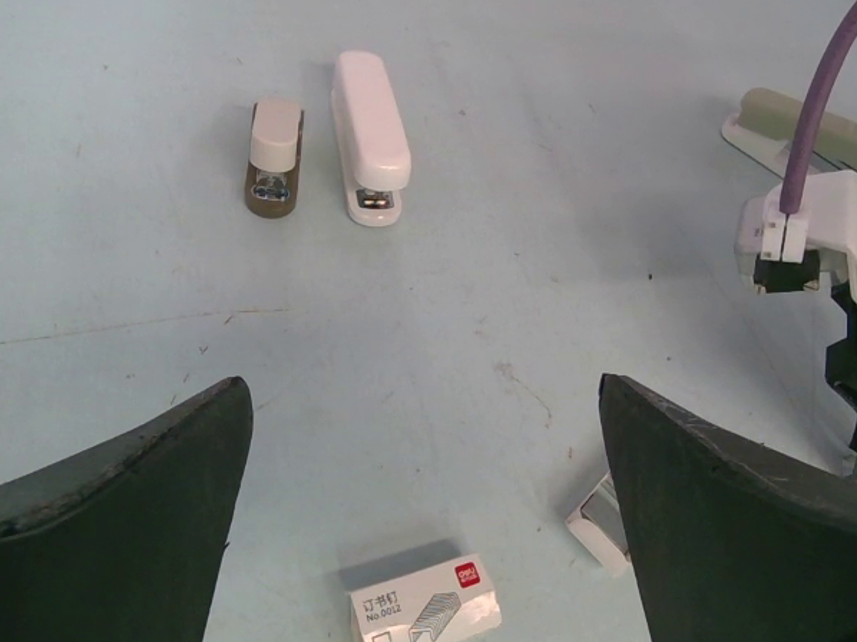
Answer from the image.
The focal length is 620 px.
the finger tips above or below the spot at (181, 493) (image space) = above
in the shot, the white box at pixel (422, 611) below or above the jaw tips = below
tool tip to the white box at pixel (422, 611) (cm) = 12.1
